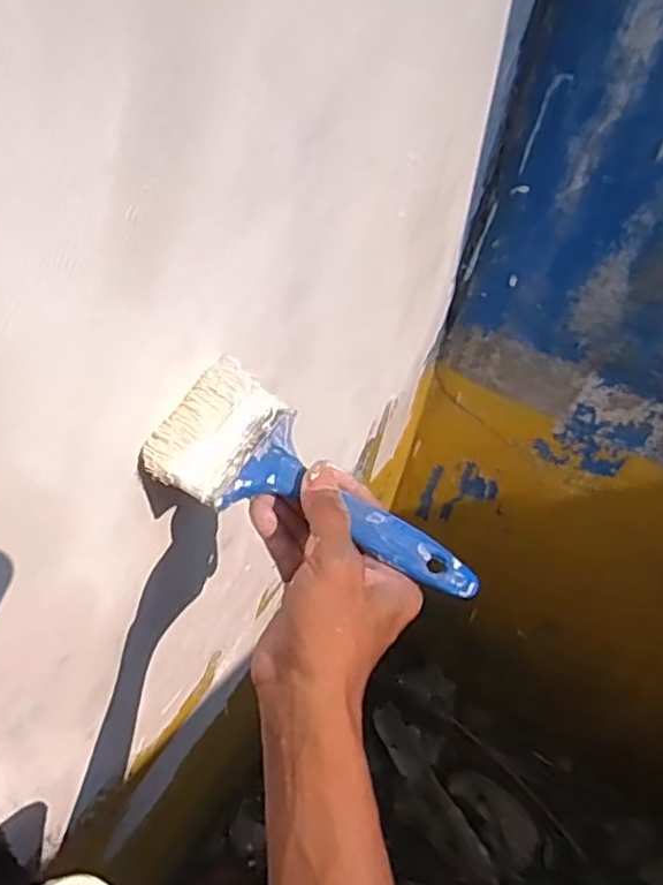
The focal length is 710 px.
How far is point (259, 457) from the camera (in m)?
0.37
